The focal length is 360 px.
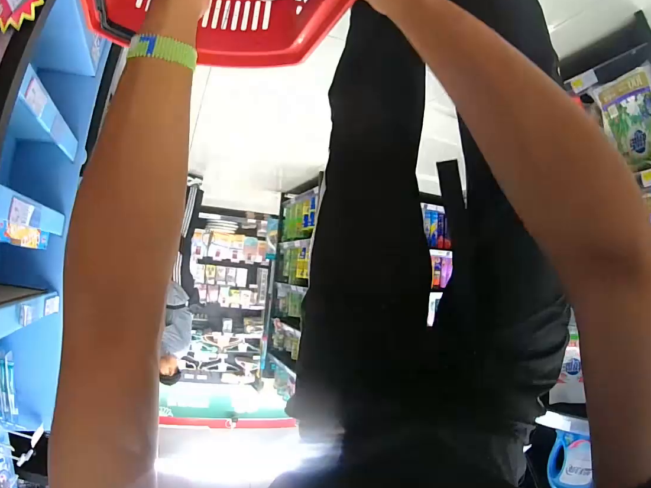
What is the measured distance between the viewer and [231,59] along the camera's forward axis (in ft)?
1.472

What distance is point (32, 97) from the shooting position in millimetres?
403

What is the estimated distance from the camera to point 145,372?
0.204m

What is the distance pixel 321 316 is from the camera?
1.376ft

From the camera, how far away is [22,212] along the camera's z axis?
1.454ft

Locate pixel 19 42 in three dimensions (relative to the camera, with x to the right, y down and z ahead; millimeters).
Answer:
(-367, -240, 270)

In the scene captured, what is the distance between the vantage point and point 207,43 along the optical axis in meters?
0.446

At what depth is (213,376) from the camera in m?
4.032

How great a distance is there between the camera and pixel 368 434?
40.6 cm

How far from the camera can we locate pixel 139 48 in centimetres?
19.9

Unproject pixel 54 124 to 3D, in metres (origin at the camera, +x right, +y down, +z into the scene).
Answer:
(-0.533, -0.228, 0.544)
